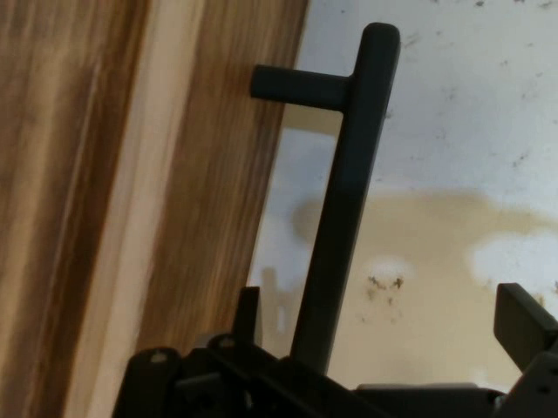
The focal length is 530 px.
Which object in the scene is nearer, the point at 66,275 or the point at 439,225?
the point at 66,275

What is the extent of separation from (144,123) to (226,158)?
4.8cm

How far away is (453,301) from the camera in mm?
258

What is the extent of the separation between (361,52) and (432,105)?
7.8cm

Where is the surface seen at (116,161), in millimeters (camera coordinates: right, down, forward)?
(-52, -15, 169)

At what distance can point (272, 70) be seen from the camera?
0.218 meters

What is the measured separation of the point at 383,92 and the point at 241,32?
58 millimetres

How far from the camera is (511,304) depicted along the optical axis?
0.521 feet

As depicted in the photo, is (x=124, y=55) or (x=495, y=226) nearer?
(x=124, y=55)

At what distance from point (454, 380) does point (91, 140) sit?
19.9 cm

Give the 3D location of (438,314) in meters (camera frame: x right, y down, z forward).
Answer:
(0.078, 0.052, 0.259)

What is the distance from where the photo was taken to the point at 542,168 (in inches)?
9.83

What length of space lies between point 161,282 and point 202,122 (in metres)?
0.058

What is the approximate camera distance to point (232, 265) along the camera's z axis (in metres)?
0.248

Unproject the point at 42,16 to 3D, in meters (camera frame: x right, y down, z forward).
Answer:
(-0.073, -0.059, 0.163)

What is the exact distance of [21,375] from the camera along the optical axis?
163 millimetres

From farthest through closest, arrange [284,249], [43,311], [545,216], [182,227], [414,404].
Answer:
1. [284,249]
2. [545,216]
3. [182,227]
4. [43,311]
5. [414,404]

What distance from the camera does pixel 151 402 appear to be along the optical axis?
0.104 meters

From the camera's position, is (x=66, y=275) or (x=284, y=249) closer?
(x=66, y=275)

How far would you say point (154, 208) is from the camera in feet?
0.568

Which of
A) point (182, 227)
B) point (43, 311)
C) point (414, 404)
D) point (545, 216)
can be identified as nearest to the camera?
point (414, 404)

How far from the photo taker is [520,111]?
0.835 feet

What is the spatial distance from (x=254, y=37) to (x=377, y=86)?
0.054 meters
